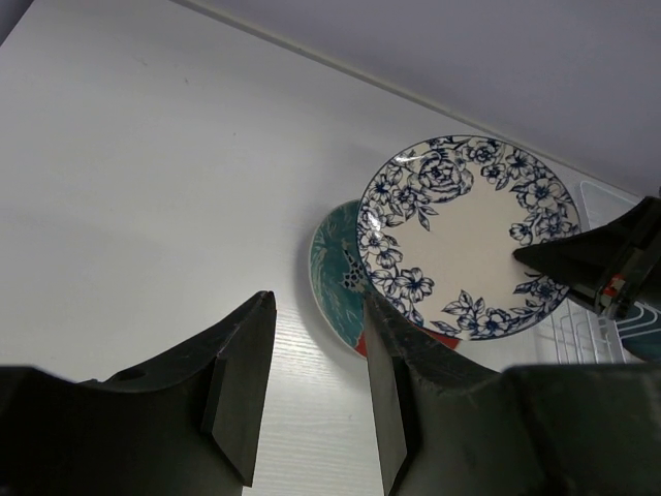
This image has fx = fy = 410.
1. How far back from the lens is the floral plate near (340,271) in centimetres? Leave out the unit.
41.9
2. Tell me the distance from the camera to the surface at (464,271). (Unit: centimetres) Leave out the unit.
37.9
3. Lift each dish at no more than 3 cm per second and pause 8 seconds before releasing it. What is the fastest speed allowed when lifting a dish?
3 cm per second
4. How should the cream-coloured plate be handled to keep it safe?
grip the rim gently, don't drop it
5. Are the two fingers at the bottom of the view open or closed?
open
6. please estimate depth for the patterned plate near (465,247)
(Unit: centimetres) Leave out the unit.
38.7
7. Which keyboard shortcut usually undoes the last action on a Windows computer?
Ctrl+Z
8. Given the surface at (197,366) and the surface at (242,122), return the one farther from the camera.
surface at (242,122)
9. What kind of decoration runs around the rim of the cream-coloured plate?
dark blue flowers and leaves
